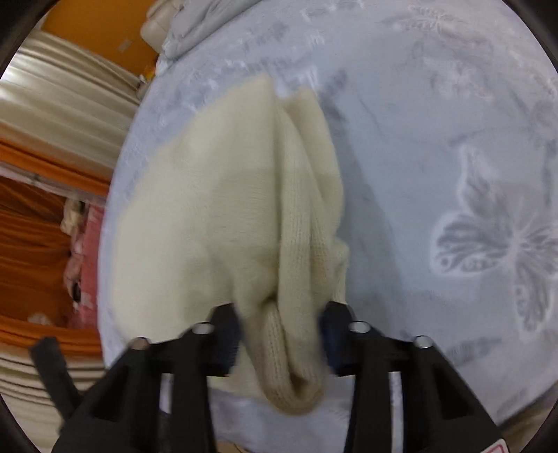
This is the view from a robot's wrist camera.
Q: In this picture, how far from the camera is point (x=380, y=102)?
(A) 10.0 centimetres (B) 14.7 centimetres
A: (B) 14.7 centimetres
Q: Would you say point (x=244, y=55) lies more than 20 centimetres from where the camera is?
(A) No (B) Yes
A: (B) Yes
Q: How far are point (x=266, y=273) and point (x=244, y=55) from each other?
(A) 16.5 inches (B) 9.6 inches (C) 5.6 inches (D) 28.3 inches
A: (A) 16.5 inches
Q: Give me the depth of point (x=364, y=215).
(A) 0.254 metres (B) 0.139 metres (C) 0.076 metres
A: (B) 0.139 metres
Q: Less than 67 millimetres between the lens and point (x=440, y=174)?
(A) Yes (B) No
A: (B) No
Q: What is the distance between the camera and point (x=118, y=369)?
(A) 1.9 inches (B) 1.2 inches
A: (A) 1.9 inches
